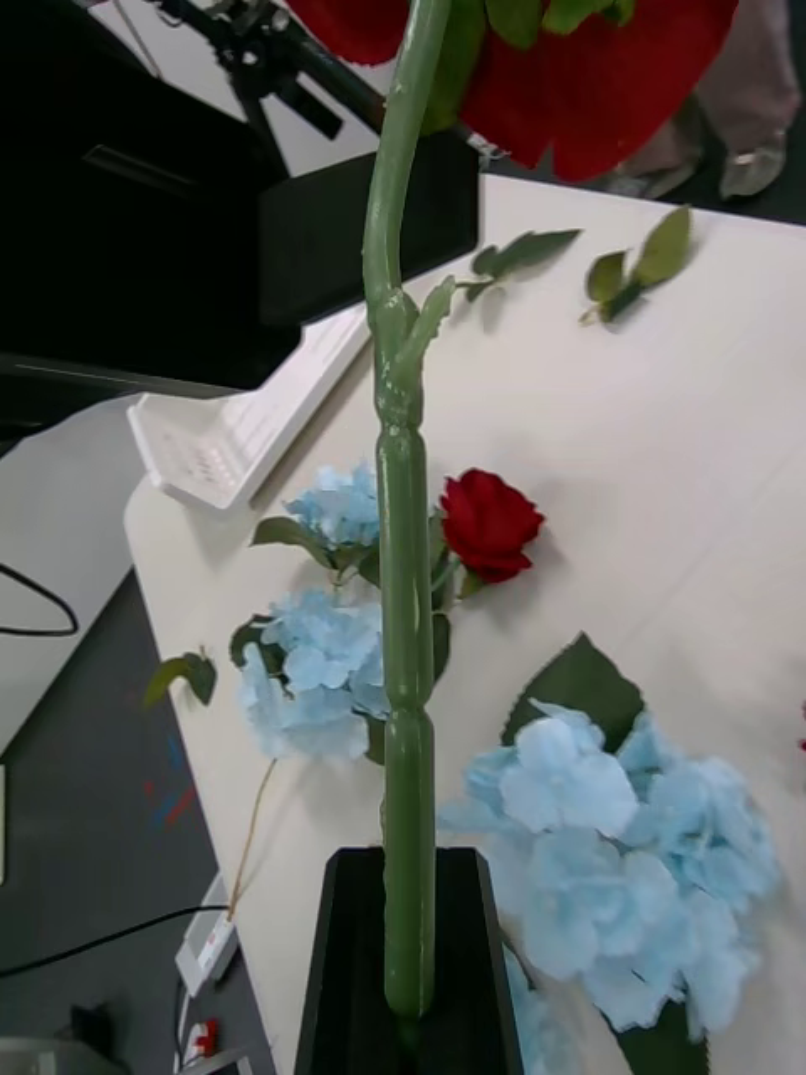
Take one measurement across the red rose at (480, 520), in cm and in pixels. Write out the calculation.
True size: about 7.3 cm
Edge pixels: (445, 494), (521, 551)
Apparent size = sqrt((521 - 445)^2 + (551 - 494)^2) = 95 px
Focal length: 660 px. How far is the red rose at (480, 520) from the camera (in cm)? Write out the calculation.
Distance from the camera = focal length * true size / apparent size = 660 * 7.3 / 95 = 50.7 cm
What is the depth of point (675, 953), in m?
0.288
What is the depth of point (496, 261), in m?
0.690
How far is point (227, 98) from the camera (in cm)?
210.5
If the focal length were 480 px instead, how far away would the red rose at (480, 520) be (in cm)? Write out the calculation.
Distance from the camera = focal length * true size / apparent size = 480 * 7.3 / 95 = 36.9 cm
